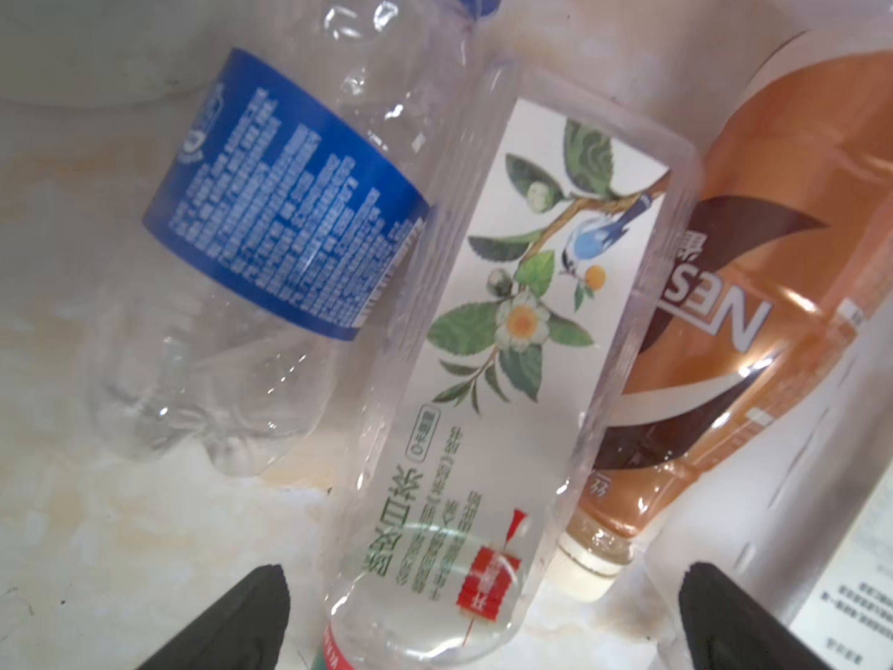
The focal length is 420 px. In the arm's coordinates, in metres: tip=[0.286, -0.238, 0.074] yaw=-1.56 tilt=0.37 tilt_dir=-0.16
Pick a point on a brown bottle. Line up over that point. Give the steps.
Brown bottle: pixel (850, 146)
Going straight down, the gripper lands at: (475, 577)
Gap right in the picture ≈ 0.085 m
Gap up in the picture ≈ 0.094 m
Picture right, in the arm's axes = (cos(yaw), sin(yaw)) = (cos(-1.56), sin(-1.56)) = (0.011, -1.000)
Picture up, in the arm's axes = (-sin(yaw), cos(yaw)) = (1.000, 0.011)
Move = gap right × picture right + gap up × picture up = 0.085 × (0.011, -1.000) + 0.094 × (1.000, 0.011) = (0.095, -0.084) m
Target = tip + move = (0.286, -0.238) + (0.095, -0.084) = (0.381, -0.322) m
Distance to move = √(0.095² + (-0.084)²) = 0.127 m
Lined up to begin with (within 0.02 m)? 0.127 ≥ 0.02, so no
